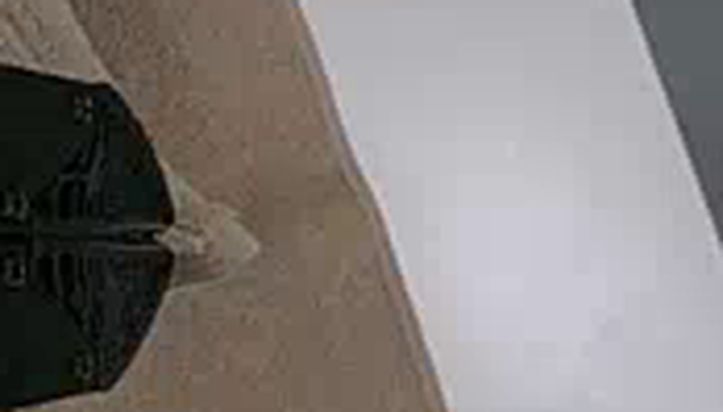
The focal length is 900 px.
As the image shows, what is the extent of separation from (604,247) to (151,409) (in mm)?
247

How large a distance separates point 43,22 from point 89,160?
9.7 cm

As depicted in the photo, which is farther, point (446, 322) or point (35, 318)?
point (446, 322)

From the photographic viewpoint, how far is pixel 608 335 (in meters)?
0.466

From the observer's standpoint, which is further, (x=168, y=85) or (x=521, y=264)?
(x=521, y=264)

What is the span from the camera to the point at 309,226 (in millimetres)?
359

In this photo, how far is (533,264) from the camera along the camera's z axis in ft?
1.433

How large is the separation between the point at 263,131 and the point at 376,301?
0.085 m

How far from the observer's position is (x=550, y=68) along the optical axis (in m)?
0.437

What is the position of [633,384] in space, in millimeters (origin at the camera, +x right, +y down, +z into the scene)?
(149, 98, 477)

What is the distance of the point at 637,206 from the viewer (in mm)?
472

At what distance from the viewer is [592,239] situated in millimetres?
457

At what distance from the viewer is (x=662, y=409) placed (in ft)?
1.608

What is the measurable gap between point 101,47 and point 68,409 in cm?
12.3

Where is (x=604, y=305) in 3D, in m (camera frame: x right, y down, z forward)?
(0.129, 0.053, 0.463)

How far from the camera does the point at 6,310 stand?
0.536ft

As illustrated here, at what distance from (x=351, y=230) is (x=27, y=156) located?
0.208 metres

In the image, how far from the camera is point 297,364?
35.9cm

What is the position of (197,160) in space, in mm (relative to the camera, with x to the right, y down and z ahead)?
(-58, -16, 335)

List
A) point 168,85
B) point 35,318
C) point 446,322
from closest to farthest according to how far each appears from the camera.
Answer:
point 35,318
point 168,85
point 446,322

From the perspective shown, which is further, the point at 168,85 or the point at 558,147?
the point at 558,147

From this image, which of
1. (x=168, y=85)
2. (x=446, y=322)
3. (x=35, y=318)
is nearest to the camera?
(x=35, y=318)

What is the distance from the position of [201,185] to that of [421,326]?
125 millimetres
